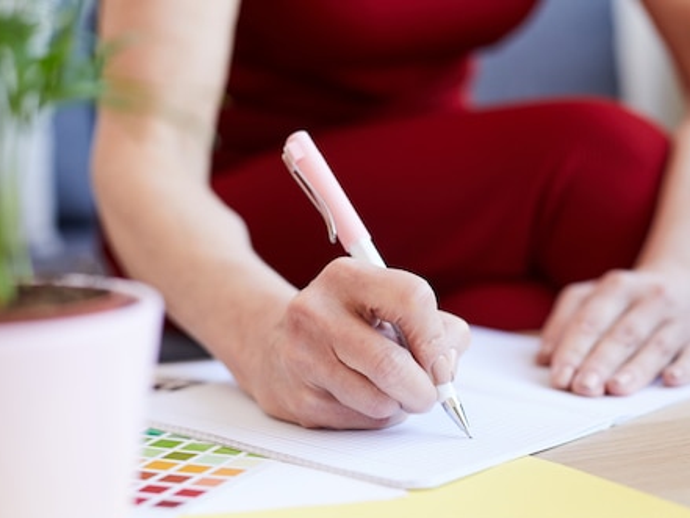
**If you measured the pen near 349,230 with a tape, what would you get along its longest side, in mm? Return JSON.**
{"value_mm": 150}

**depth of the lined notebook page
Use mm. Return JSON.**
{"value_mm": 732}

